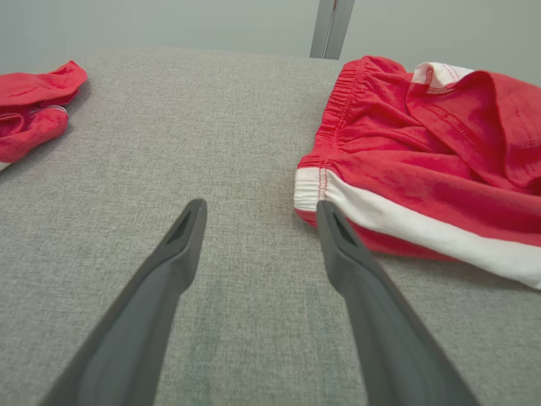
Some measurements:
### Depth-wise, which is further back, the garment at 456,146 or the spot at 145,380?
the garment at 456,146

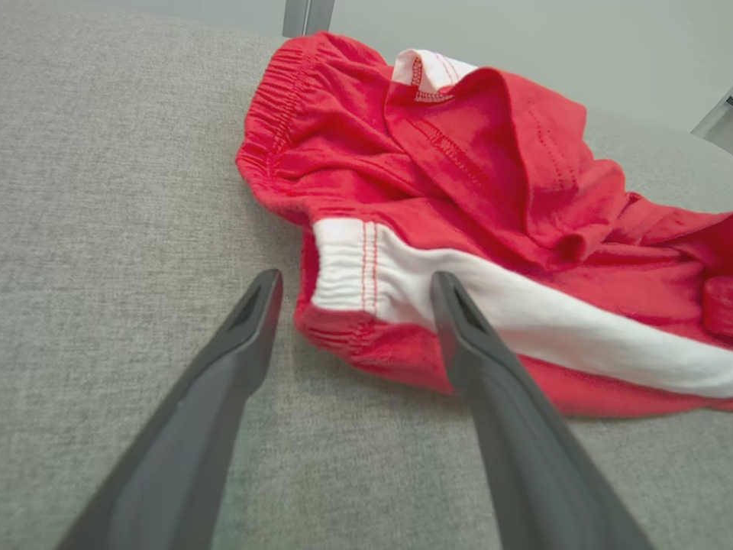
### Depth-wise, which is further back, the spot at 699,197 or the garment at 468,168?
the spot at 699,197

